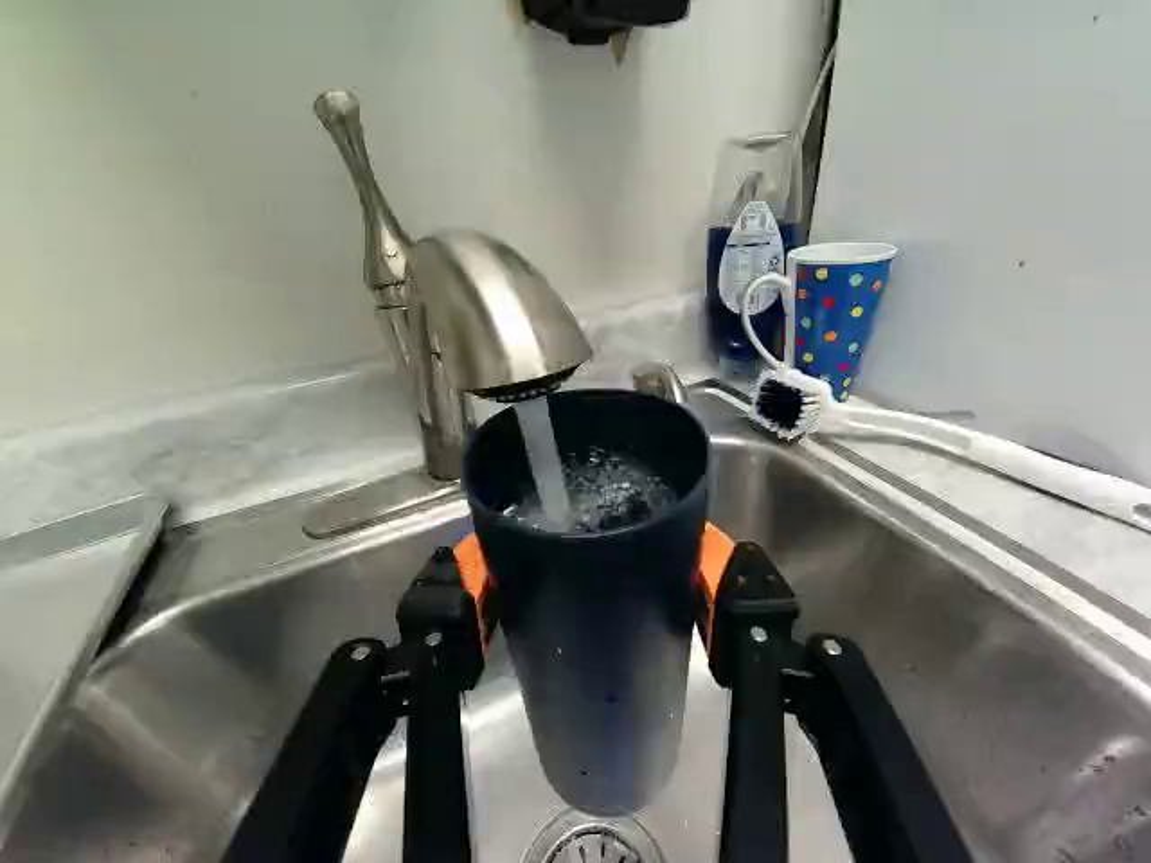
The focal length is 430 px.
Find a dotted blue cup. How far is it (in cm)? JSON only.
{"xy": [837, 277], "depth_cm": 36.7}
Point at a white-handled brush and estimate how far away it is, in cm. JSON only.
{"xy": [794, 403], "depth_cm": 37.6}
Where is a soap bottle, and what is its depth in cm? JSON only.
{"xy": [752, 234], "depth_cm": 42.5}
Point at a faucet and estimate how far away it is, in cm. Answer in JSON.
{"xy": [473, 319], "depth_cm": 14.5}
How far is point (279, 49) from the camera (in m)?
0.296
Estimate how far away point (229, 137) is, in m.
0.308
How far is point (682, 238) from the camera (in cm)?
48.6
